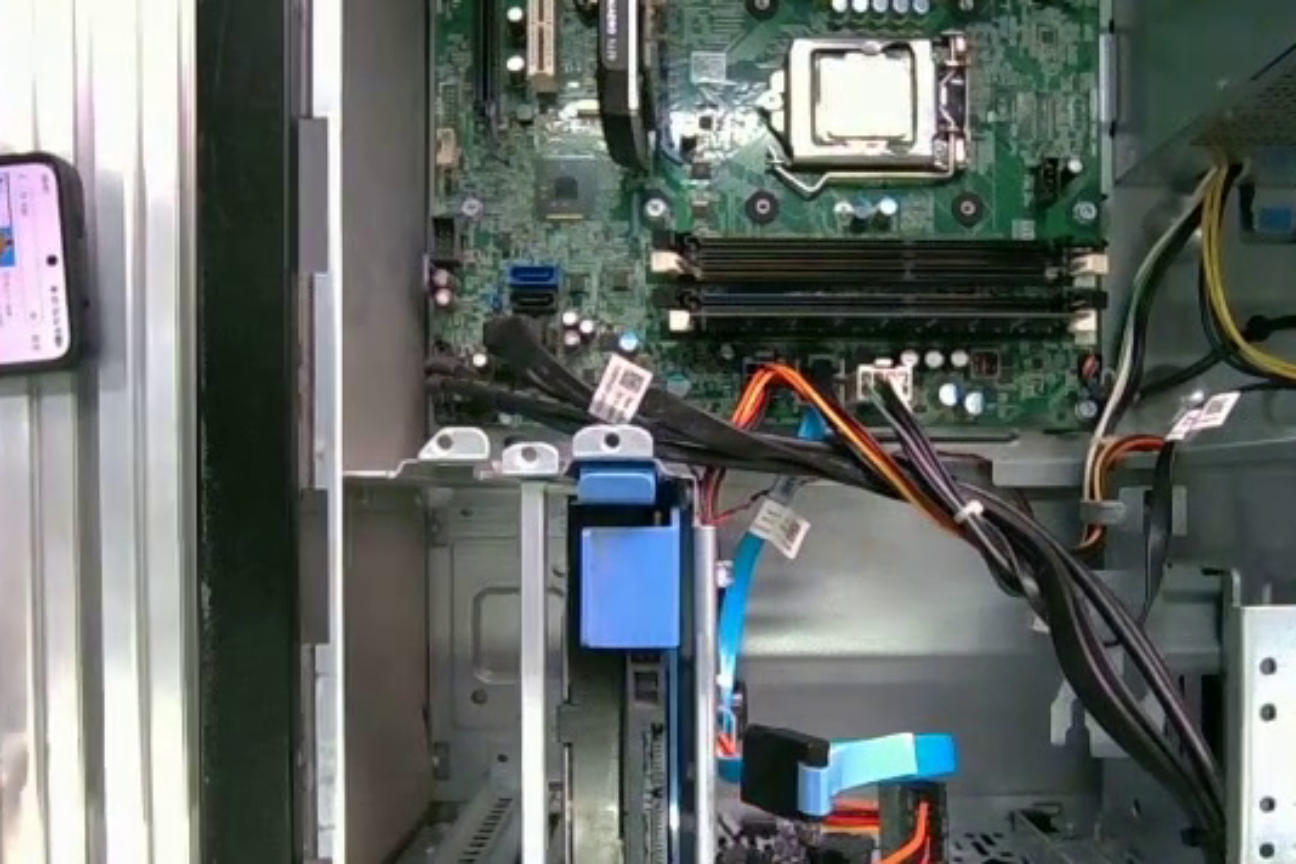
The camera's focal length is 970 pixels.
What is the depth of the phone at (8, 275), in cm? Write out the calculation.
True size: about 7.9 cm
Opposite edges: (8, 156), (8, 372)
Size in the image = 372 - 156 = 216 px
Depth = focal length * true size / size in the image = 970 * 7.9 / 216 = 35.5 cm
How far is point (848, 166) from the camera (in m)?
0.347
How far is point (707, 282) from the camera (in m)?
0.340
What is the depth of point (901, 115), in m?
0.344
